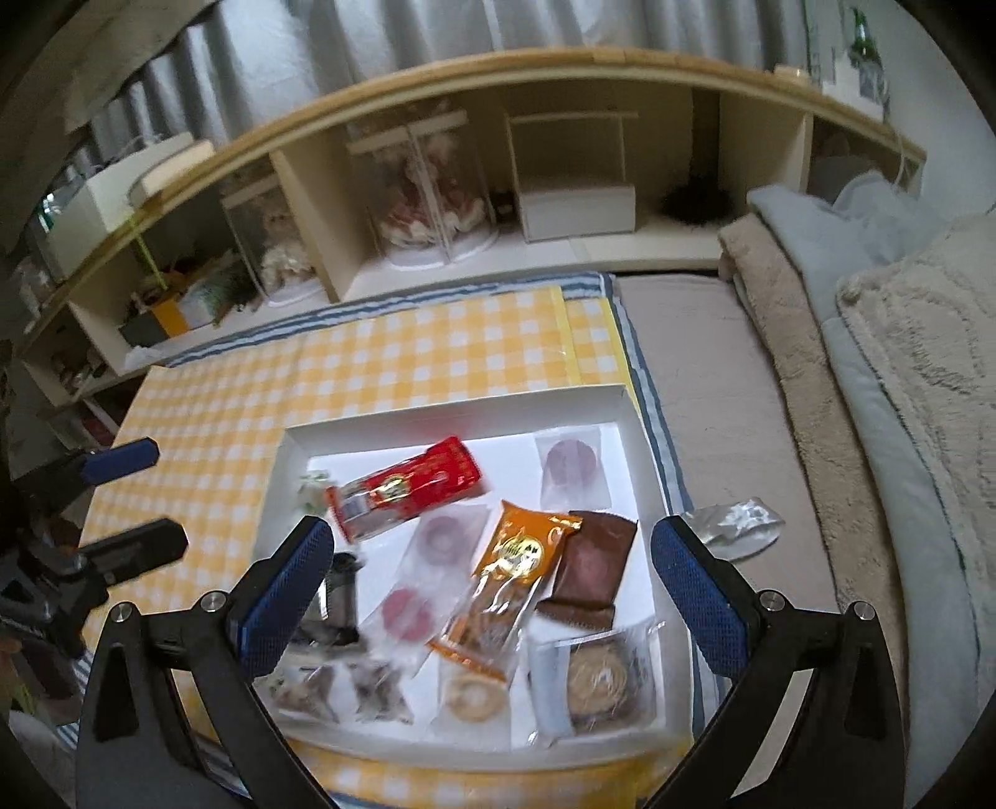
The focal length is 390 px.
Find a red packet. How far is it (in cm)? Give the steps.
Pixel: (411, 486)
Endpoints: (394, 464), (417, 516)
Apparent span = √((417 - 394)² + (516 - 464)²) = 57 px
Actual span ≈ 4.6 cm
Depth = focal length · actual span / apparent span = 390 · 4.6 / 57 = 31.5 cm
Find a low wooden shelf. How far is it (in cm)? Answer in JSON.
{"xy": [436, 81], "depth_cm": 28.9}
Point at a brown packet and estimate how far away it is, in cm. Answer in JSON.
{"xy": [592, 570], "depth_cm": 24.1}
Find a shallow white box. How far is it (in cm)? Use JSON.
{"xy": [449, 408], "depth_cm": 31.1}
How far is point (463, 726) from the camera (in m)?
0.193
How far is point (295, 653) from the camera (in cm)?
21.8
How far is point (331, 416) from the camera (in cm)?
38.0
